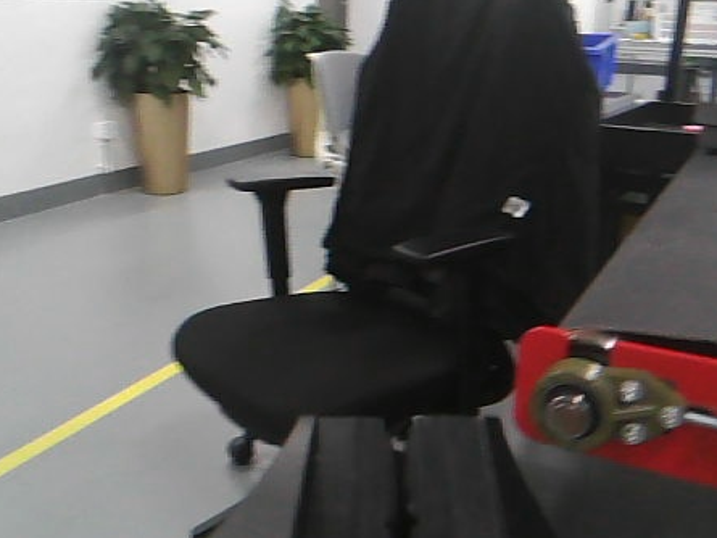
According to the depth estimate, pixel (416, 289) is one hundred forty-four centimetres from the camera.
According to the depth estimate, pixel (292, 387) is one hundred twenty-one centimetres from the camera.
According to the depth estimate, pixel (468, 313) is one hundred twenty-five centimetres from the camera.
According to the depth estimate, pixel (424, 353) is one hundred thirty-one centimetres from the camera.
